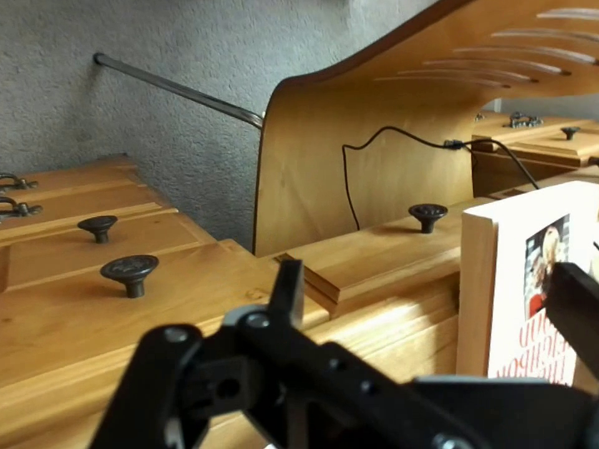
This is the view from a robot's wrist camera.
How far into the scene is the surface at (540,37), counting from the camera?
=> 14.2in
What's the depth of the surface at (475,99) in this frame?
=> 25.3in
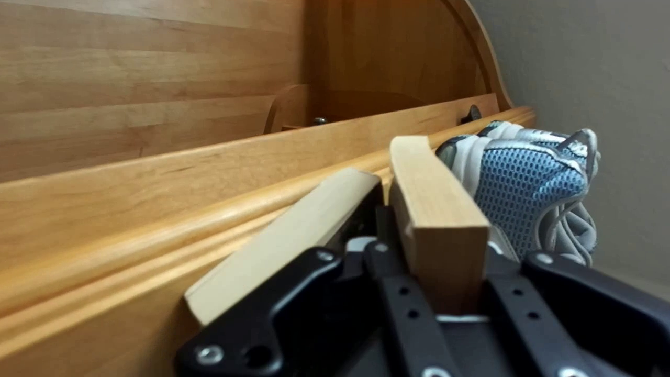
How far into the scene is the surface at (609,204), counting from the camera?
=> 24.6in
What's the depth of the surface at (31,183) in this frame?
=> 5.7in
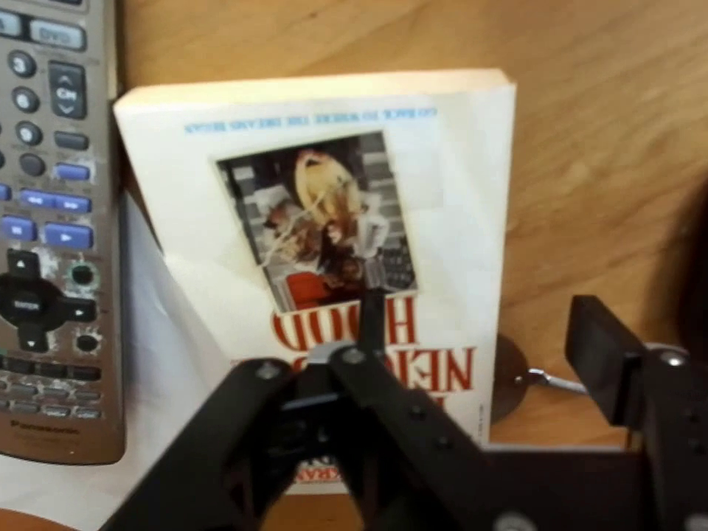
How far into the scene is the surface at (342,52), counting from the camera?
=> 6.0in
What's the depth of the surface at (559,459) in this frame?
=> 3.6in
